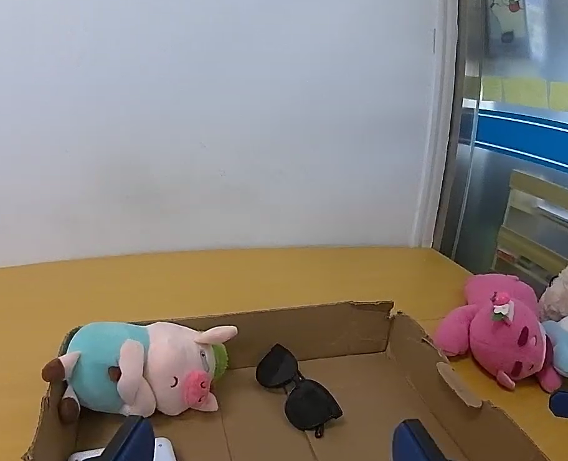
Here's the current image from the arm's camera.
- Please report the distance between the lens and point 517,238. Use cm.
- 84.2 centimeters.
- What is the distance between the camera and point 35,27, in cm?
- 63.0 centimeters.
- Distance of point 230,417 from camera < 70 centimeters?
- Yep.
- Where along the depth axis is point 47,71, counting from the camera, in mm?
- 671 millimeters.
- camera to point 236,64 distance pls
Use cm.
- 79.7 centimeters.
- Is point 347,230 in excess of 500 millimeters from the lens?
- Yep.
